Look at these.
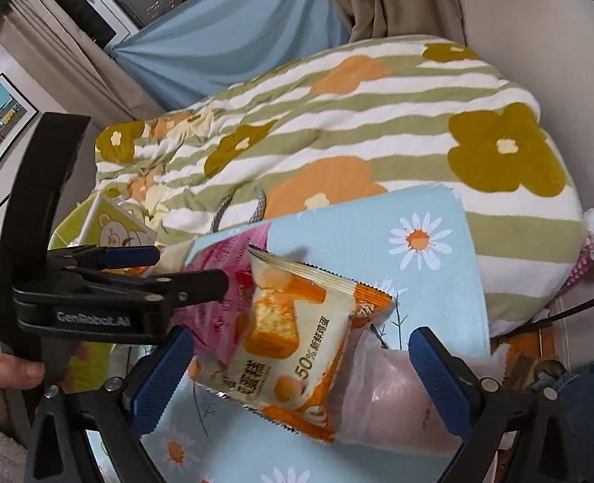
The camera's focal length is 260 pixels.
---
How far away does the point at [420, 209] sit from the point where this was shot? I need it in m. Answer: About 0.204 m
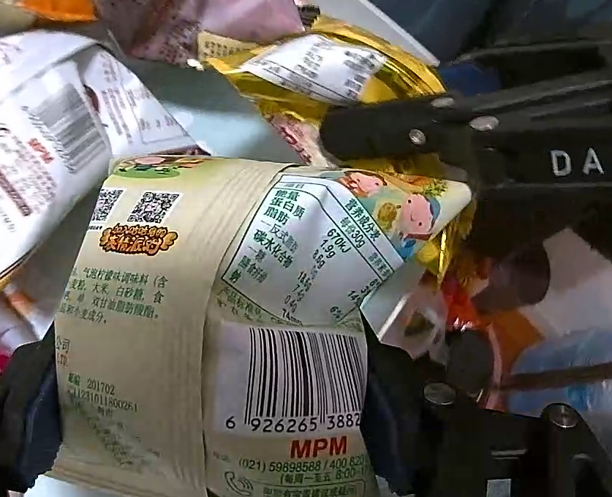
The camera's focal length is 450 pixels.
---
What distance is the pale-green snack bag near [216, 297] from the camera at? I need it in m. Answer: About 0.082 m
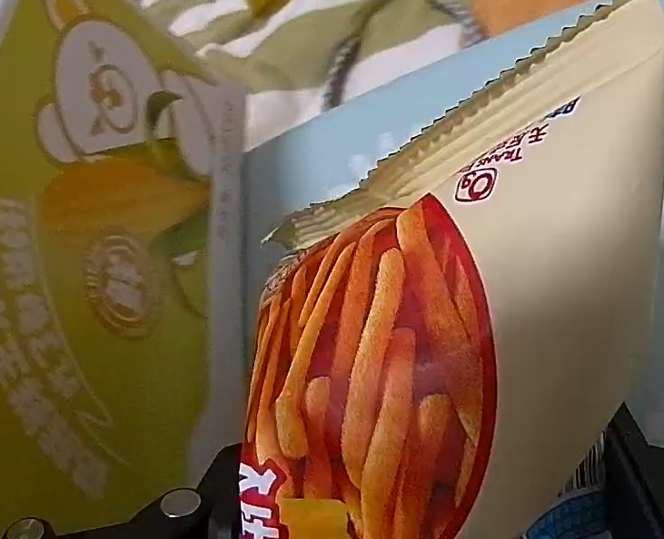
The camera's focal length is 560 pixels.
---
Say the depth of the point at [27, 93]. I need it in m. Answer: About 0.123 m
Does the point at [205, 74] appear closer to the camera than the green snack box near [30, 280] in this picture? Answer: No
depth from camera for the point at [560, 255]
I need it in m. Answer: About 0.068 m
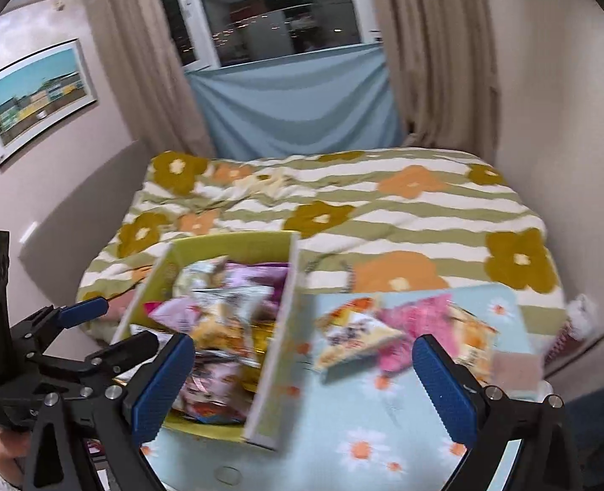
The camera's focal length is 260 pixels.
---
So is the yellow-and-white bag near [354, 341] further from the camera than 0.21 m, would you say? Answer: Yes
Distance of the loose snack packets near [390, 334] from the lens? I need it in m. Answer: About 0.286 m
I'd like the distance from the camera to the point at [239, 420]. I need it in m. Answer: About 0.256 m
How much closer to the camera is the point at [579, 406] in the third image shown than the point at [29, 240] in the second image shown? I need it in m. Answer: 0.055 m
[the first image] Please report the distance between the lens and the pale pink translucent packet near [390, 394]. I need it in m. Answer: About 0.125 m
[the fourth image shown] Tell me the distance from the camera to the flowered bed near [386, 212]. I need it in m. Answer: About 0.834 m
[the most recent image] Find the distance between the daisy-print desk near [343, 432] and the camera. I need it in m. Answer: About 0.270 m
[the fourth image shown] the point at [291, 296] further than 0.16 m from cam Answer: Yes
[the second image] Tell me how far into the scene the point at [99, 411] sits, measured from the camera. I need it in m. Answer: About 0.080 m
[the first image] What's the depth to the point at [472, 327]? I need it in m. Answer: About 0.141 m
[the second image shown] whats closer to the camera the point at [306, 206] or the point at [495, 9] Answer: The point at [306, 206]
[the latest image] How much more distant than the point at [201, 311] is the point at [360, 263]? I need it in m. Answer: About 0.399 m
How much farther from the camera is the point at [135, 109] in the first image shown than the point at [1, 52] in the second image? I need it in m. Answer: 0.997 m
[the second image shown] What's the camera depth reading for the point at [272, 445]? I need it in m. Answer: About 0.077 m
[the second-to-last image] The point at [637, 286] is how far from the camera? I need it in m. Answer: About 0.070 m
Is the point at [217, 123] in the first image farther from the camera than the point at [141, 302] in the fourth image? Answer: Yes
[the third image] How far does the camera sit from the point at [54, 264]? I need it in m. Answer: About 0.123 m
